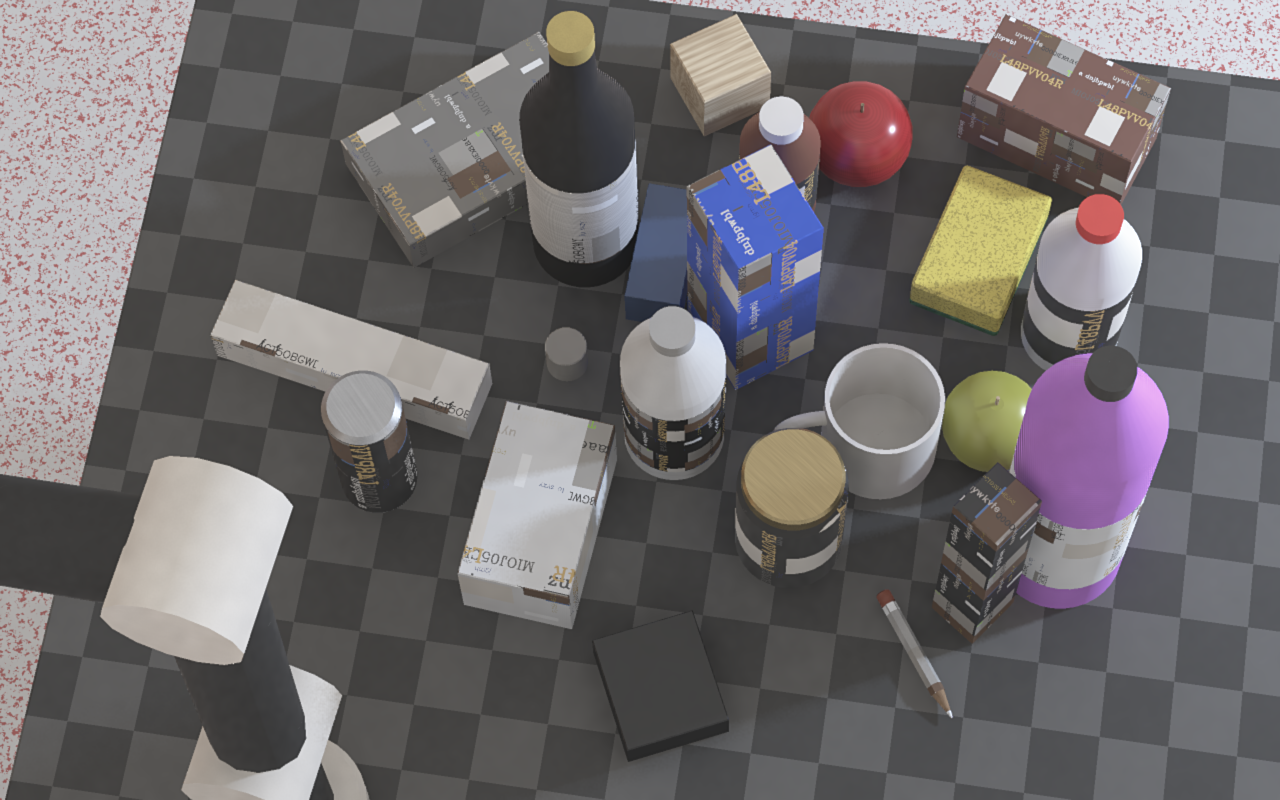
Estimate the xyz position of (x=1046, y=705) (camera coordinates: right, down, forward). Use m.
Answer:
(0.273, 0.205, 2.118)

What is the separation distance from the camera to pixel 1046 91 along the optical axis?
220.8 cm

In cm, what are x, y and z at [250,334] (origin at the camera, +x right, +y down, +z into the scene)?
(-27.0, -4.5, 219.2)

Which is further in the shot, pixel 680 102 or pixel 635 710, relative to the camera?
pixel 680 102

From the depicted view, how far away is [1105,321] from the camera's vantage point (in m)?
2.127

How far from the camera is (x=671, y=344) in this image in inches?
79.78

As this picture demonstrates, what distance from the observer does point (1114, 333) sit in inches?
85.19

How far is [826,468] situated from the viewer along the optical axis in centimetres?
205.3

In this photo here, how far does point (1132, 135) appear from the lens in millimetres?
2194

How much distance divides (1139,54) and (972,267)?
1.016m

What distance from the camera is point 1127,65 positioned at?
2304 millimetres

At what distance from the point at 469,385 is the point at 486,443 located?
0.156 feet

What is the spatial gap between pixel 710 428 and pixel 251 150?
0.418 meters

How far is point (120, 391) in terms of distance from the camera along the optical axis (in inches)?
87.31

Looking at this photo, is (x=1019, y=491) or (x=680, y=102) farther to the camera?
(x=680, y=102)

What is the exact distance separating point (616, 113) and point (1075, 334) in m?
0.351

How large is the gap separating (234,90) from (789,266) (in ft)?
1.587

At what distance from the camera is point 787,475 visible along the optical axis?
2.052m

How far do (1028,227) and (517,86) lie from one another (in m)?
0.378

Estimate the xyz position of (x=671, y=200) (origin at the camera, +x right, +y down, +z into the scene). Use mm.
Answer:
(22, -140, 2222)

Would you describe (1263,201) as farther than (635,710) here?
Yes
